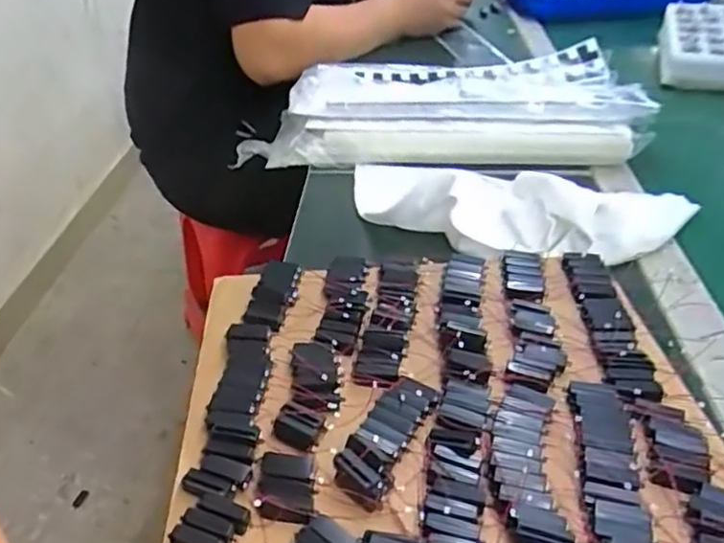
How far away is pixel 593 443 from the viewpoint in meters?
0.362

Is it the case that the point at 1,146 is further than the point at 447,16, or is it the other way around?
the point at 1,146

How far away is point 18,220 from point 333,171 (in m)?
1.154

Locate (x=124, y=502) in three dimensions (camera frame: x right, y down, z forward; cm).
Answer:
(-44.5, 43.2, 116.8)

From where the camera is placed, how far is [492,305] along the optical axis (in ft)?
1.519

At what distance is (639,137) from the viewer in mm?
668

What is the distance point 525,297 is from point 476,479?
169 mm

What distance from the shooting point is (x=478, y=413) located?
38.3 centimetres

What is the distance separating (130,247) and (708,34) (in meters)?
1.525

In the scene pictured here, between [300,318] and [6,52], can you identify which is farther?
[6,52]

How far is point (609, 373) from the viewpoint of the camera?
1.346 feet

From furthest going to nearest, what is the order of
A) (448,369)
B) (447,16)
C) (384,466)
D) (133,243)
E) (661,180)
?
(133,243), (447,16), (661,180), (448,369), (384,466)

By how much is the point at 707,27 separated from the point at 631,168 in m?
0.377

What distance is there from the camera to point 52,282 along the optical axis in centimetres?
167.0

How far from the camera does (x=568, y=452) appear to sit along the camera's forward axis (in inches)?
14.19

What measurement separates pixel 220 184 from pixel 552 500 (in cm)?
87.0

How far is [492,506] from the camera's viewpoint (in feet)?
1.100

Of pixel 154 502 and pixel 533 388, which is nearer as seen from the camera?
pixel 533 388

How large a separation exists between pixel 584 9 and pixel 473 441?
1.022 metres

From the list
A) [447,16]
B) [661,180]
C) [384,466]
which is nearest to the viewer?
[384,466]

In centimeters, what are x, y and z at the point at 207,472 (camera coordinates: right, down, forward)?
(-8.5, 11.1, 34.6)

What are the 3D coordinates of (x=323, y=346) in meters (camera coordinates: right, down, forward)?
(-0.026, 0.050, 0.427)

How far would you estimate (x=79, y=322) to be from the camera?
1.547 metres
